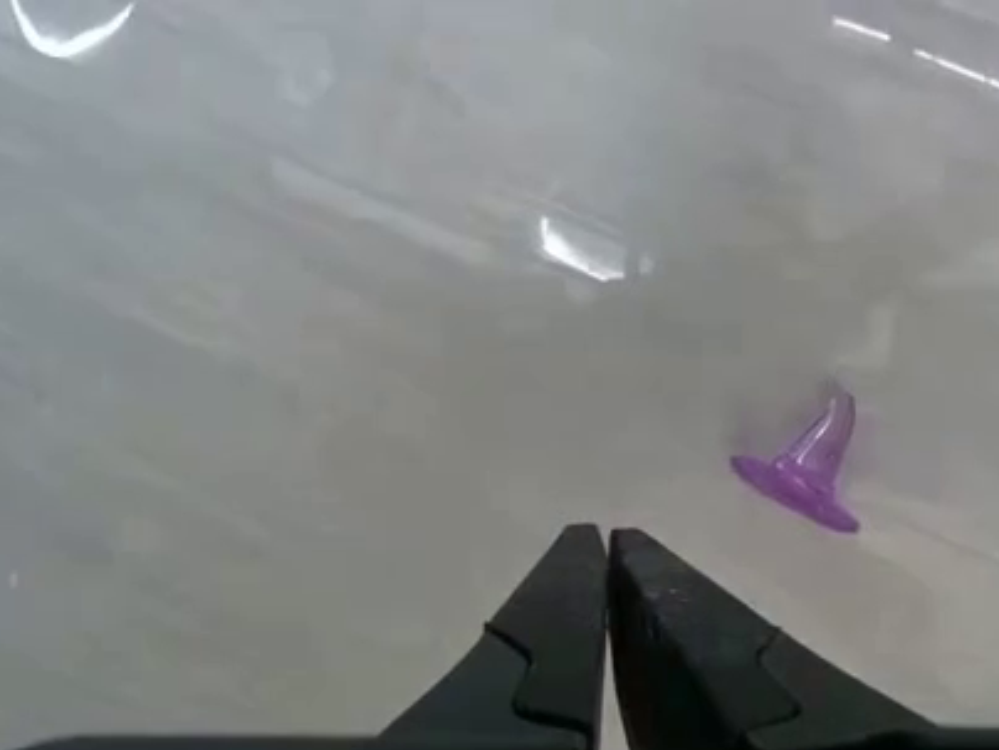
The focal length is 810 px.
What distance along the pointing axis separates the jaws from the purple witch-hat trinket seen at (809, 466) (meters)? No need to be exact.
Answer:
0.03
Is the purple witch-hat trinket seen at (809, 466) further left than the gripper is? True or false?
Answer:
false
